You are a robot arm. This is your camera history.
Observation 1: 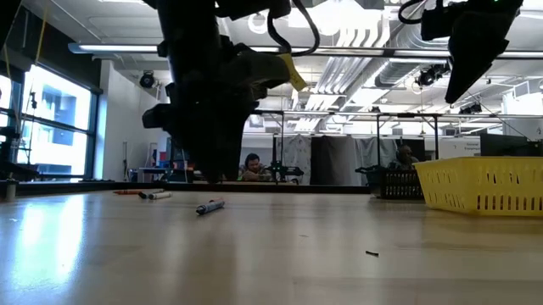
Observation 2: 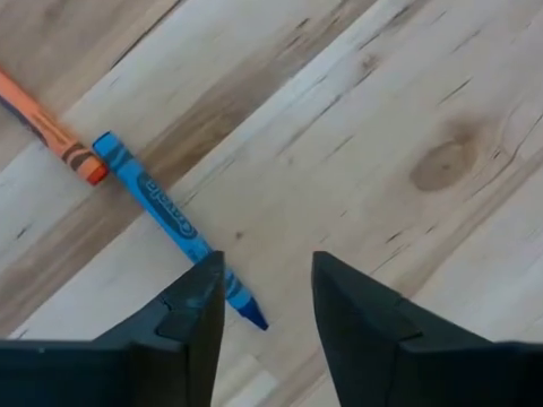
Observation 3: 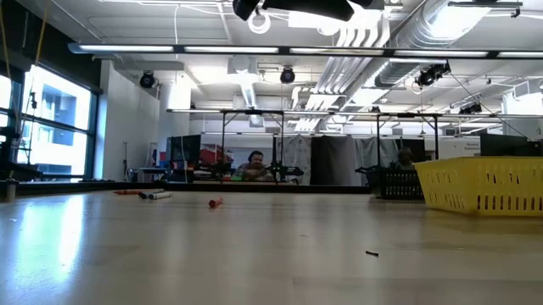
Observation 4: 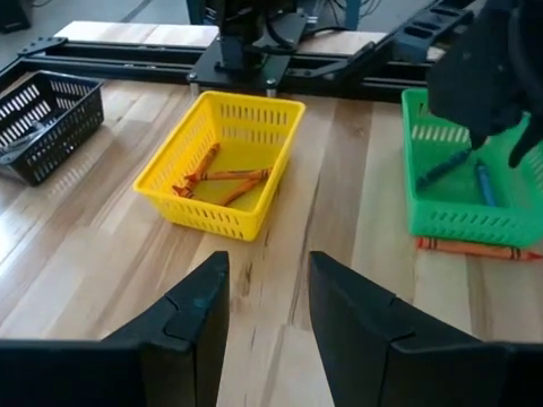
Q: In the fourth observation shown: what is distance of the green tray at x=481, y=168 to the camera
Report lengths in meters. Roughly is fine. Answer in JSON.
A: {"result_m": 0.37}
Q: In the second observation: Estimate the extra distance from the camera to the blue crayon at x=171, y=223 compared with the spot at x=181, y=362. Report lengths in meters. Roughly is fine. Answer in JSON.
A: {"result_m": 0.07}
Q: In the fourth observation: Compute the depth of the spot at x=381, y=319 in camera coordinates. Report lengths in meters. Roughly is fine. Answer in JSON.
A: {"result_m": 0.07}
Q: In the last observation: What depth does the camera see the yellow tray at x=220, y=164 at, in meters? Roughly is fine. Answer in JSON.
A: {"result_m": 0.39}
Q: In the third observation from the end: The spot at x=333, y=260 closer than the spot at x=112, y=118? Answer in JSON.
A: {"result": true}
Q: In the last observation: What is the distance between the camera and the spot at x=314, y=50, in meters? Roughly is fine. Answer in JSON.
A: {"result_m": 0.55}
